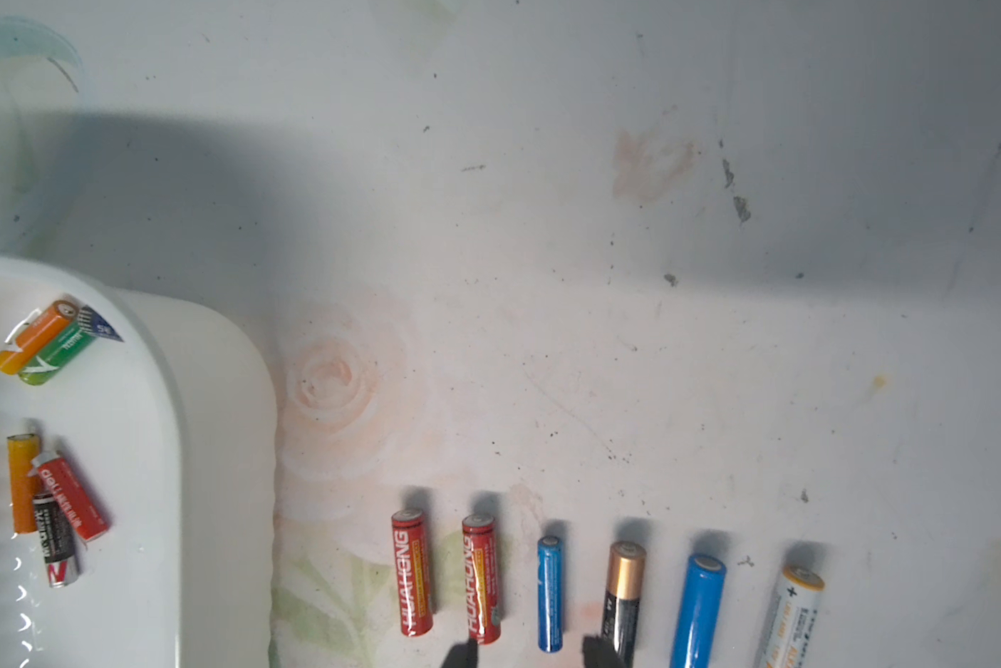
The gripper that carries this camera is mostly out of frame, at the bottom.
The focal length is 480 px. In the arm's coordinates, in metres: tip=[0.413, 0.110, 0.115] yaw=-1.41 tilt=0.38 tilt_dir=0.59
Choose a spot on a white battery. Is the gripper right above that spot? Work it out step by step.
White battery: pixel (799, 589)
Where the gripper would land: (557, 485)
Error right in the image ≈ 0.089 m
Error up in the image ≈ -0.029 m
Image right, in the arm's axes = (cos(yaw), sin(yaw)) = (cos(-1.41), sin(-1.41)) = (0.160, -0.987)
Image up, in the arm's axes = (-sin(yaw), cos(yaw)) = (0.987, 0.160)
Move = error right × image right + error up × image up = 0.089 × (0.160, -0.987) + (-0.029) × (0.987, 0.160) = (-0.014, -0.092) m
Target = tip + move = (0.413, 0.110) + (-0.014, -0.092) = (0.399, 0.018) m
Distance to move = √((-0.014)² + (-0.092)²) = 0.093 m
Lined up (within 0.02 m)? 0.093 ≥ 0.02, so no
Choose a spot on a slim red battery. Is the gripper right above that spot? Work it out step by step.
Slim red battery: pixel (63, 485)
Where the gripper would land: (557, 485)
Error right in the image ≈ -0.225 m
Error up in the image ≈ -0.009 m
Image right, in the arm's axes = (cos(yaw), sin(yaw)) = (cos(-1.41), sin(-1.41)) = (0.160, -0.987)
Image up, in the arm's axes = (-sin(yaw), cos(yaw)) = (0.987, 0.160)
Move = error right × image right + error up × image up = -0.225 × (0.160, -0.987) + (-0.009) × (0.987, 0.160) = (-0.045, 0.221) m
Target = tip + move = (0.413, 0.110) + (-0.045, 0.221) = (0.368, 0.331) m
Distance to move = √((-0.045)² + 0.221²) = 0.226 m
Lined up (within 0.02 m)? 0.226 ≥ 0.02, so no
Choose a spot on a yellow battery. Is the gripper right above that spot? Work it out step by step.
Yellow battery: pixel (25, 444)
Where the gripper would land: (557, 485)
Error right in the image ≈ -0.245 m
Error up in the image ≈ 0.008 m
Image right, in the arm's axes = (cos(yaw), sin(yaw)) = (cos(-1.41), sin(-1.41)) = (0.160, -0.987)
Image up, in the arm's axes = (-sin(yaw), cos(yaw)) = (0.987, 0.160)
Move = error right × image right + error up × image up = -0.245 × (0.160, -0.987) + 0.008 × (0.987, 0.160) = (-0.031, 0.243) m
Target = tip + move = (0.413, 0.110) + (-0.031, 0.243) = (0.382, 0.353) m
Distance to move = √((-0.031)² + 0.243²) = 0.245 m
Lined up (within 0.02 m)? 0.245 ≥ 0.02, so no
